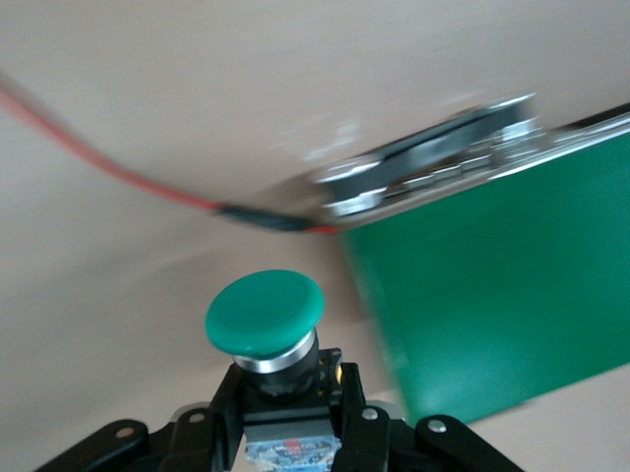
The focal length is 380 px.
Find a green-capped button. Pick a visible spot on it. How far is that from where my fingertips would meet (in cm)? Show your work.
Where the fingertips would meet: at (294, 384), depth ≈ 16.4 cm
Green-capped button: at (270, 309), depth ≈ 11.6 cm
Forward = object depth − fingertip depth = 11.6 − 16.4 = -4.8 cm
Right of the fingertips ≈ -0.4 cm
Down from the fingertips ≈ -4.1 cm
Distance = √(forward² + right² + down²) = √((-4.8)² + (-0.4)² + (-4.1)²) = 6.3 cm
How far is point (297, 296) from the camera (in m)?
0.120
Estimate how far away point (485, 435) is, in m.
0.345
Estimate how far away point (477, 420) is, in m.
0.236
